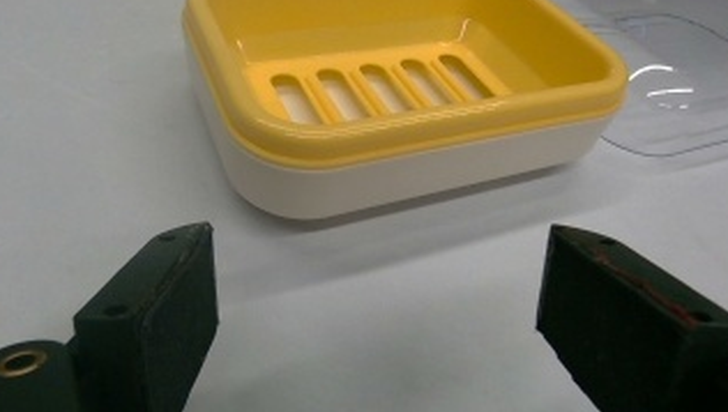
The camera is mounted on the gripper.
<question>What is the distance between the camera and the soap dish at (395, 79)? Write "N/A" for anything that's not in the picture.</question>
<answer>19.2 centimetres</answer>
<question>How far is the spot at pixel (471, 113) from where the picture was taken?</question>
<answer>13.7 centimetres</answer>
